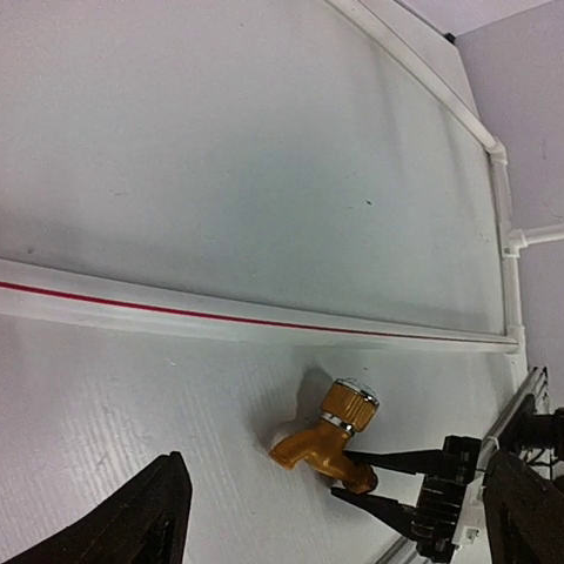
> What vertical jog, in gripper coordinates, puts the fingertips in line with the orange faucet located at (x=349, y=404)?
11.6 cm down
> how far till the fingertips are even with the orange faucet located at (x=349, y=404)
14.8 cm
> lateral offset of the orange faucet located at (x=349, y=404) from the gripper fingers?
0.5 cm right
